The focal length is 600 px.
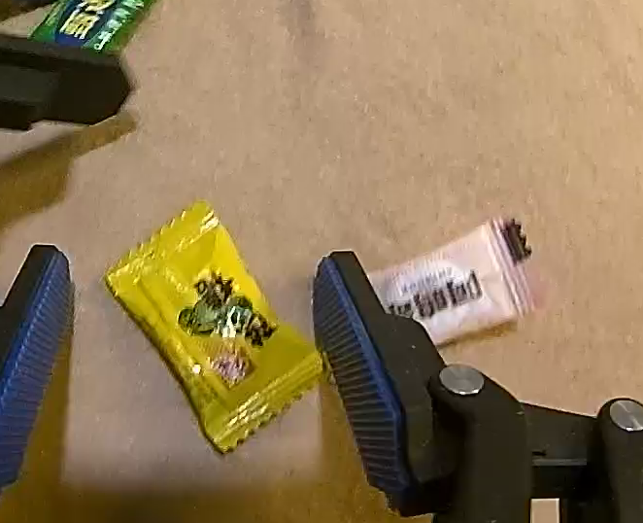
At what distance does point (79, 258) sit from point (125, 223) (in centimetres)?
1.3

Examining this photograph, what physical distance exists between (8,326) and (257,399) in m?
0.052

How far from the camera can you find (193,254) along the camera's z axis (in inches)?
4.93

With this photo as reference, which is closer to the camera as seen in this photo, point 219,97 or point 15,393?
point 15,393

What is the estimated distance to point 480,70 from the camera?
0.468 feet

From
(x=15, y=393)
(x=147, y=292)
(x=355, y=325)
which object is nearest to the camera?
(x=15, y=393)

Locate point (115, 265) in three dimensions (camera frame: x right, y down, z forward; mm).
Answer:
(-44, 2, 125)

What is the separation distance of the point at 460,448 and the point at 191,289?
67 millimetres

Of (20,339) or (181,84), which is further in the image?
(181,84)

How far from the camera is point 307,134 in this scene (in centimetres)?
13.6

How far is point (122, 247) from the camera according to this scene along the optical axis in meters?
0.128

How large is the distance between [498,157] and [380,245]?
3.6cm

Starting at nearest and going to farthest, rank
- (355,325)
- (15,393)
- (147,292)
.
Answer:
(15,393)
(355,325)
(147,292)

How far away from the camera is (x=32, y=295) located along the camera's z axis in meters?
0.092

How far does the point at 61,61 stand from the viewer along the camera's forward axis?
0.103 m

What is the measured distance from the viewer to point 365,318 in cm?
10.1

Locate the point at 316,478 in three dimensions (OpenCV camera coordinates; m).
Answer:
(0.001, 0.047, 0.123)

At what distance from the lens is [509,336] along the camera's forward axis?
13.2 centimetres

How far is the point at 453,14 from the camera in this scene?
145 millimetres

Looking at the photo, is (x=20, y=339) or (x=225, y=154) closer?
(x=20, y=339)

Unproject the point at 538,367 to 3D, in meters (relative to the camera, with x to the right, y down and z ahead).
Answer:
(0.050, 0.026, 0.131)

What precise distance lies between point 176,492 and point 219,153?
0.251 ft

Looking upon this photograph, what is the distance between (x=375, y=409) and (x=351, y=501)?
4.5 centimetres
